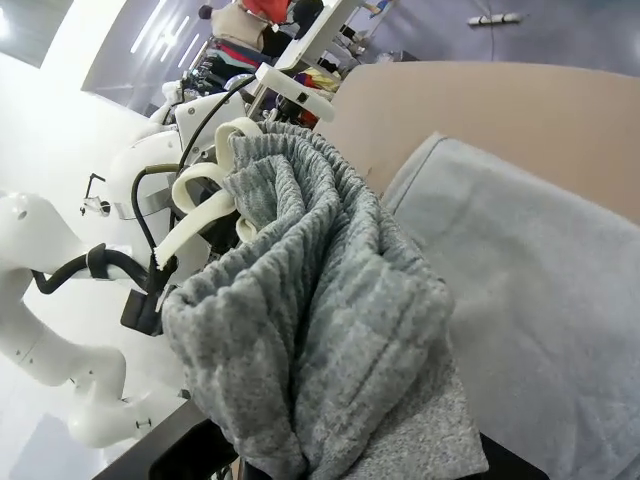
Q1. Camera-to-waistband near (311,290) range?
A1. 10.9 cm

Q2. closer to camera: pixel (198,213) or pixel (128,121)?
A2. pixel (198,213)

Q3. What is the depth value of pixel (395,287)?
A3. 9.0 cm

